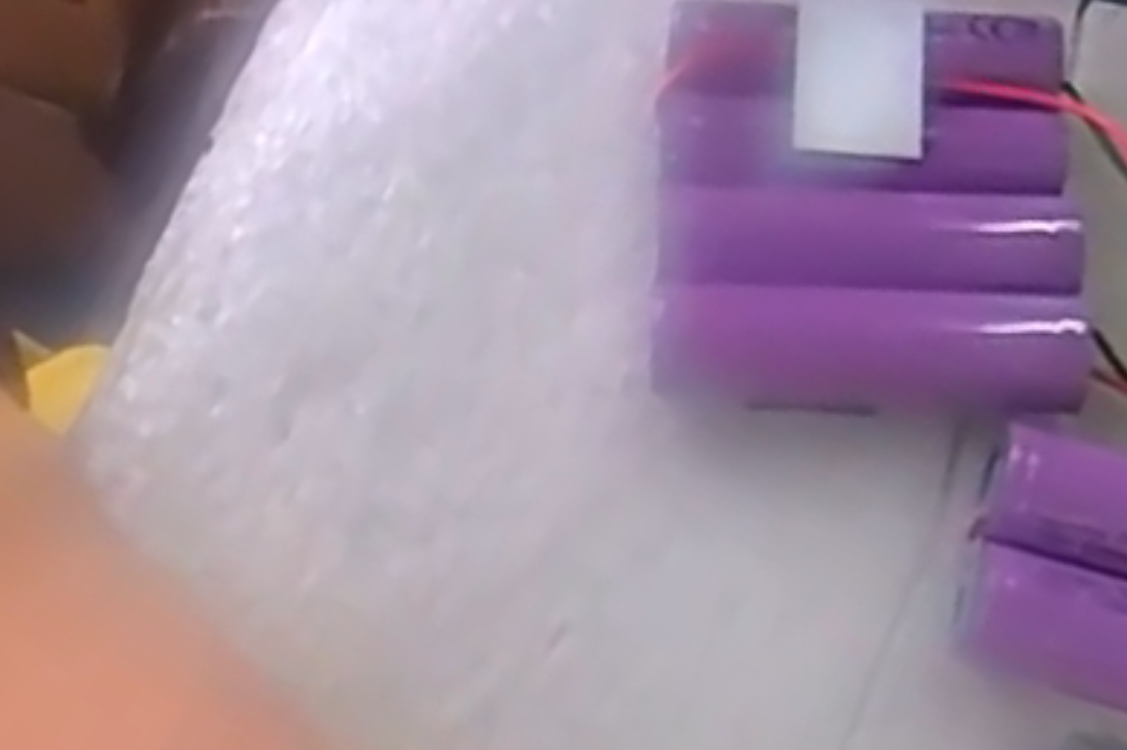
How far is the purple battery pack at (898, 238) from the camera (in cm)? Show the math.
Endpoints: (659, 215), (1080, 218)
Real size: about 6.9 cm
Apparent size = sqrt((1080 - 659)^2 + (218 - 215)^2) = 421 px
Focal length: about 1670 px
Depth = focal length * real size / apparent size = 1670 * 6.9 / 421 = 27.4 cm
